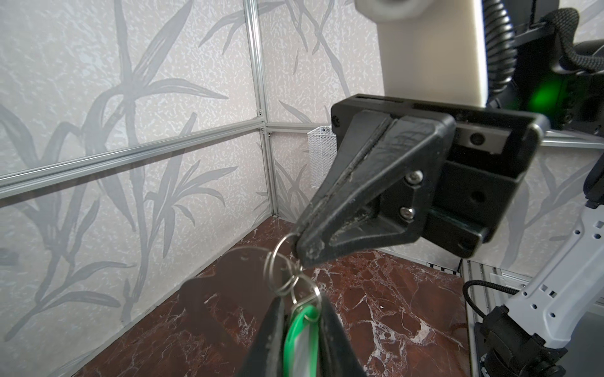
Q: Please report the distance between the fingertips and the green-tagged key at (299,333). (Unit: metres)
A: 0.014
